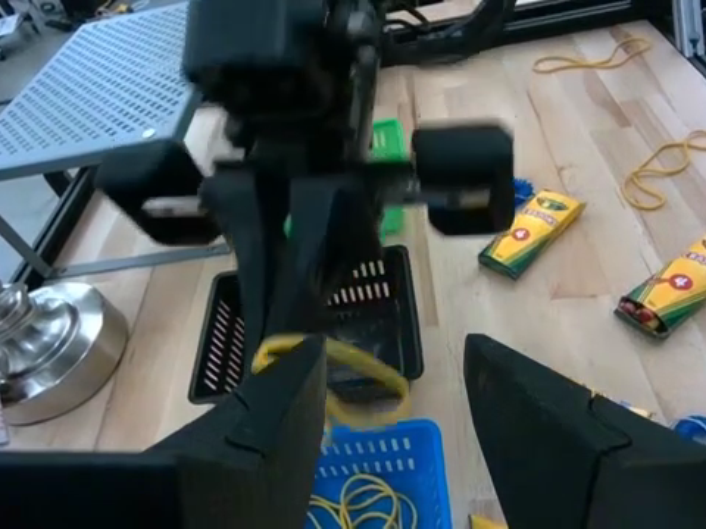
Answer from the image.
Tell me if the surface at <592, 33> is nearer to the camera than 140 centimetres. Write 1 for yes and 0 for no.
1
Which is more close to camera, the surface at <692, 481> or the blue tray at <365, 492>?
The surface at <692, 481>.
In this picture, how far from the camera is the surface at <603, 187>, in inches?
About 17.1 inches.
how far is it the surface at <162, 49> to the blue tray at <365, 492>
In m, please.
About 0.474 metres.
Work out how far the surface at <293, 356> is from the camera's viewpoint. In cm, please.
About 9.2 centimetres.
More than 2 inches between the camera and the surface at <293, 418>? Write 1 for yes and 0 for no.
1
